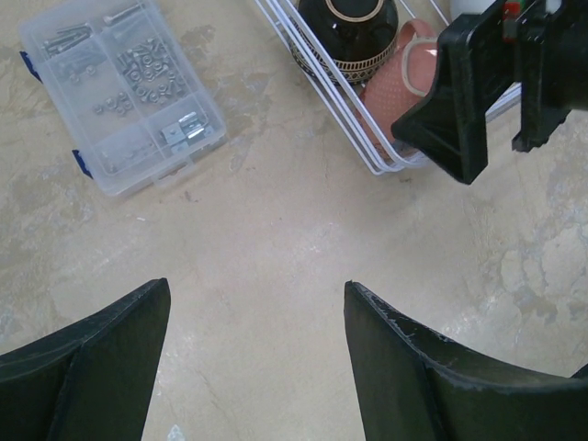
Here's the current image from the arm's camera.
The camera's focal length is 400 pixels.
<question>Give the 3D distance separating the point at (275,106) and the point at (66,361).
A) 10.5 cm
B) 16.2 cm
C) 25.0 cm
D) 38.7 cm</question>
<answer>D</answer>
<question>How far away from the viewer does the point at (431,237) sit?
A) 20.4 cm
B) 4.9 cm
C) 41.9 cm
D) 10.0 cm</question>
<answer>C</answer>
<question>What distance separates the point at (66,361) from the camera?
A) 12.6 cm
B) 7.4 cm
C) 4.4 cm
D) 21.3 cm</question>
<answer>B</answer>
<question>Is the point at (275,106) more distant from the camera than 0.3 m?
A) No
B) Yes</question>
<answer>B</answer>
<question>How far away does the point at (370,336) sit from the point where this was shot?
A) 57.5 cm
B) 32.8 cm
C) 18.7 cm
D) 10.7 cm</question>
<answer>D</answer>
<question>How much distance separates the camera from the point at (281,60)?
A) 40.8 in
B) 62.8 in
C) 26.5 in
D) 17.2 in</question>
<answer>D</answer>
